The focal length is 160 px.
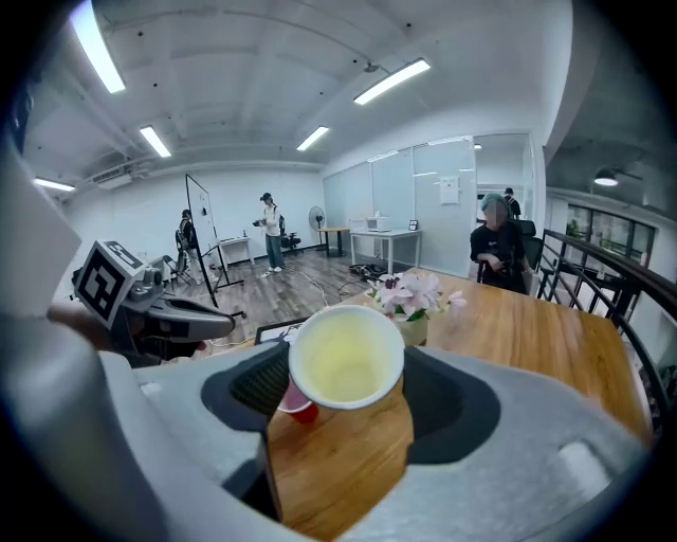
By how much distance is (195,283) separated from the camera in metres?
2.894

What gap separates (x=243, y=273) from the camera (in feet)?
11.355

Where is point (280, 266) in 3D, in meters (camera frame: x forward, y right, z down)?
(3.519, -1.417, -0.008)

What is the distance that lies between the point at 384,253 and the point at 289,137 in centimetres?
435.4

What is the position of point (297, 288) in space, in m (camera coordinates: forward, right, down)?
(2.572, -0.743, 0.363)

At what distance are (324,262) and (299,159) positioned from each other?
11.248 feet

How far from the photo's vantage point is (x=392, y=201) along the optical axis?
3.283 m

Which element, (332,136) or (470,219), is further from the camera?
(332,136)

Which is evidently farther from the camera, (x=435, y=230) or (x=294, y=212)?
(x=294, y=212)

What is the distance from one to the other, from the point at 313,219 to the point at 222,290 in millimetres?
3504

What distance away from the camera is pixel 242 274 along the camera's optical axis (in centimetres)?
338.3

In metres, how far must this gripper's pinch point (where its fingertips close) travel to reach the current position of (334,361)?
0.015

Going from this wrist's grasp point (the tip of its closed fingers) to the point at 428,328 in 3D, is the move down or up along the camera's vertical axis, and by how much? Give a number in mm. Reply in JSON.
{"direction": "down", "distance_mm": 122}

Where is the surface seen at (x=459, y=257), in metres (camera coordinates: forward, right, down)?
(2.471, 2.085, -0.157)

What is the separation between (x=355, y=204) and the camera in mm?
4170

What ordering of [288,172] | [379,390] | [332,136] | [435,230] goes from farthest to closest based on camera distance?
[288,172] > [332,136] > [435,230] > [379,390]

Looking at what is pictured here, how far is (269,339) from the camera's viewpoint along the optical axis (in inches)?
15.75

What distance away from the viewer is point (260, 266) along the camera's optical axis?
395.6 centimetres

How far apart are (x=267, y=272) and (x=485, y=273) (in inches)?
144.28

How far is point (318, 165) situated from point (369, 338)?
228.70 inches

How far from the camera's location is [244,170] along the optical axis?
3825mm

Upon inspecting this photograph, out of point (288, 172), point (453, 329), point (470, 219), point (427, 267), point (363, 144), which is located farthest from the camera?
point (288, 172)

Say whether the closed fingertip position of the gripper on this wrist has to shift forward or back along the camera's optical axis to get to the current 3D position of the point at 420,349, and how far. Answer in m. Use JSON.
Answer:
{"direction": "back", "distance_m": 0.031}

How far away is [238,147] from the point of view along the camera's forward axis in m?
3.335

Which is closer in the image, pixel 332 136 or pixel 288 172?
pixel 332 136

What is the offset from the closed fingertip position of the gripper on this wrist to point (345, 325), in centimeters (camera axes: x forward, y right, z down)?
(0.1, 0.9, -1.2)

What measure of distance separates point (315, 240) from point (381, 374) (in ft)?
18.088
